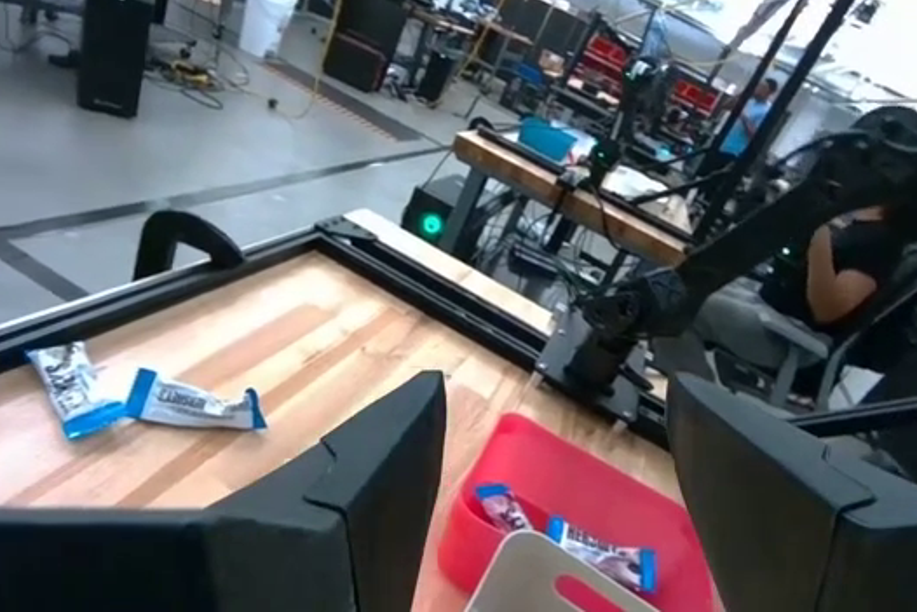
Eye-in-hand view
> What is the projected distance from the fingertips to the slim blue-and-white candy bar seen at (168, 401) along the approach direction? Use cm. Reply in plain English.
It's 24.3 centimeters.
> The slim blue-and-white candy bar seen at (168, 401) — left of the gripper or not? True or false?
true
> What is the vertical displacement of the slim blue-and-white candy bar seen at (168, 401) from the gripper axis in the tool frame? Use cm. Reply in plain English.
Approximately 14.1 centimeters down.
